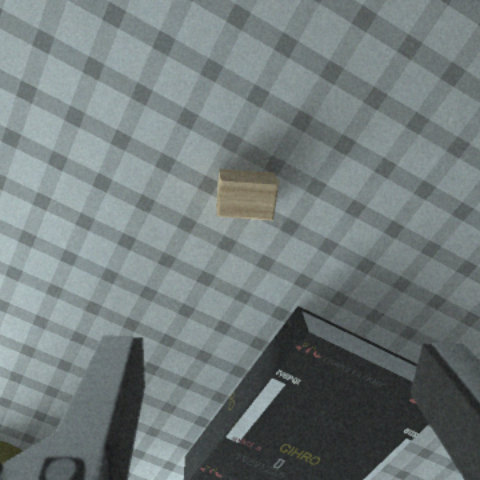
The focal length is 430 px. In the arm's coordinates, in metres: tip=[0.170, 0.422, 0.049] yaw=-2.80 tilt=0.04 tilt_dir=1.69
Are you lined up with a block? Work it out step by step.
Block: at (247, 195)
Spot straight below the gripper: (240, 191)
Offset right in the image ≈ 0.004 m
Offset up in the image ≈ -0.003 m
Image right, in the arm's axes = (cos(yaw), sin(yaw)) = (cos(-2.80), sin(-2.80)) = (-0.942, -0.335)
Image up, in the arm's axes = (-sin(yaw), cos(yaw)) = (0.335, -0.942)
Move = offset right × image right + offset up × image up = 0.004 × (-0.942, -0.335) + (-0.003) × (0.335, -0.942) = (-0.005, 0.001) m
New position = tip + move = (0.170, 0.422) + (-0.005, 0.001) = (0.165, 0.423) m
Length of the move = √((-0.005)² + 0.001²) = 0.005 m
Lined up (within 0.02 m)? 0.005 < 0.02, so yes
